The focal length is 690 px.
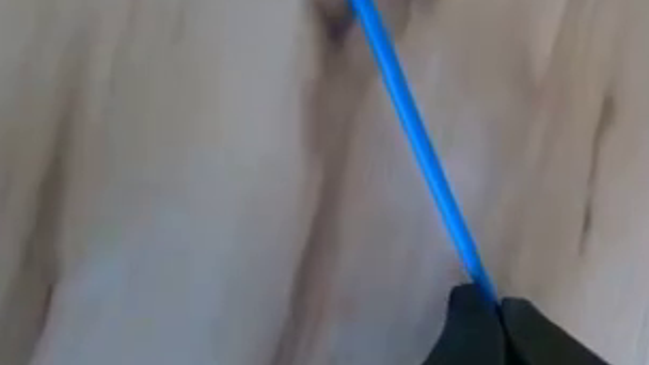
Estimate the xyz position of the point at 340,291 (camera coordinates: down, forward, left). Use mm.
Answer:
(13, 85, -2)

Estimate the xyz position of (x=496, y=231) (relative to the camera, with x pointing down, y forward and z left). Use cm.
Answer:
(0.7, 9.0, -2.3)

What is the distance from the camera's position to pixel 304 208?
8.1cm

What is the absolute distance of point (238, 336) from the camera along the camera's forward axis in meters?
0.082

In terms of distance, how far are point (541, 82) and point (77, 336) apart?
0.204ft

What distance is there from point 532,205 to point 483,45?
0.023 metres

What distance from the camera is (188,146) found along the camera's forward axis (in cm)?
7.6

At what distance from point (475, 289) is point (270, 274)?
0.096 feet

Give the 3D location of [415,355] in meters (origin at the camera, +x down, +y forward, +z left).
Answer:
(0.023, 0.090, -0.012)

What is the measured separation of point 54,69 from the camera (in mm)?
72

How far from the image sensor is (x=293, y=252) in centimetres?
8.2

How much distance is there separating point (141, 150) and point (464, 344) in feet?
0.143

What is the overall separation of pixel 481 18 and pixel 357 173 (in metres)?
0.024

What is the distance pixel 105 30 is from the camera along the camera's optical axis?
72mm

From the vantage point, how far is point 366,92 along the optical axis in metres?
0.081

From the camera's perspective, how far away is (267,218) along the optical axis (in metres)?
0.080

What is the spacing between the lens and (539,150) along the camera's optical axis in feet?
0.293
